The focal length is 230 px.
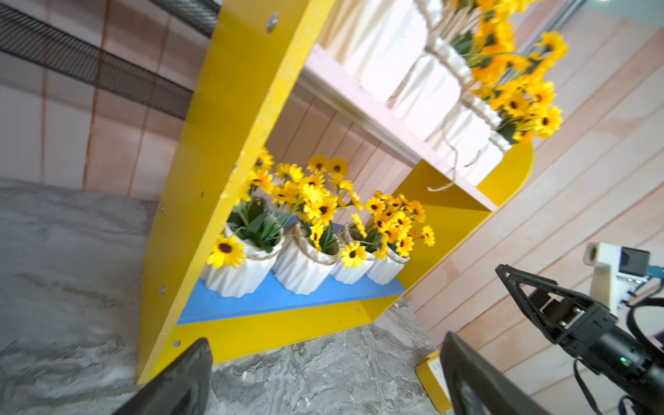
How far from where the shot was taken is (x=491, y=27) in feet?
0.83

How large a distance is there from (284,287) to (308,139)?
374 millimetres

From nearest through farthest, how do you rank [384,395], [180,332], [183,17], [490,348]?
[183,17], [180,332], [384,395], [490,348]

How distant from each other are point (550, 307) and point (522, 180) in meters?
0.23

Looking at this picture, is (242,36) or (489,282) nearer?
(242,36)

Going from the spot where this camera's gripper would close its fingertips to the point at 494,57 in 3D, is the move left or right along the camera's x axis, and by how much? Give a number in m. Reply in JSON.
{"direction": "right", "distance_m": 0.185}

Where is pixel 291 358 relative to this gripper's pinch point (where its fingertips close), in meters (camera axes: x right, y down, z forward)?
(-0.064, 0.204, 0.336)

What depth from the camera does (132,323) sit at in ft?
1.09

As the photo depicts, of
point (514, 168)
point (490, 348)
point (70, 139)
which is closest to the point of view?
point (70, 139)

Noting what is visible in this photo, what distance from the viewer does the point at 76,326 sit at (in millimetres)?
299

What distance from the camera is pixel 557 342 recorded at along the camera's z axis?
274 millimetres

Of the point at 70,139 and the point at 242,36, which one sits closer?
the point at 242,36

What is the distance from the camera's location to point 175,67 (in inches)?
15.32

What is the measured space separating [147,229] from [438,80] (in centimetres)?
53.4

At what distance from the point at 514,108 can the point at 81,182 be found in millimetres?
739

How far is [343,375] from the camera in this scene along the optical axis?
469 mm

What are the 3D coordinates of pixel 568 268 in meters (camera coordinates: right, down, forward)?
(0.639, 0.137, 0.611)

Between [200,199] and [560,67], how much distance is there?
997mm

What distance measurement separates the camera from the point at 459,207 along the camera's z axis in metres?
0.50

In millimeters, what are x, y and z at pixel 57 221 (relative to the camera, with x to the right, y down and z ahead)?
(-433, 13, 374)

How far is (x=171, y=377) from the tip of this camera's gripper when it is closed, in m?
0.05

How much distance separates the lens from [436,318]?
0.82m

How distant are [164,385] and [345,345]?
1.717 ft

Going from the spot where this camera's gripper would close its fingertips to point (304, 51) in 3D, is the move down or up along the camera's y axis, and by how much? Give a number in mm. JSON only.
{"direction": "up", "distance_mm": 133}

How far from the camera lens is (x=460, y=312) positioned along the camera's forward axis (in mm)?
771

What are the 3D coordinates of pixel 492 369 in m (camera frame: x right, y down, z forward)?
(0.053, 0.047, 0.073)

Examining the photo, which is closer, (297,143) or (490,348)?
(297,143)
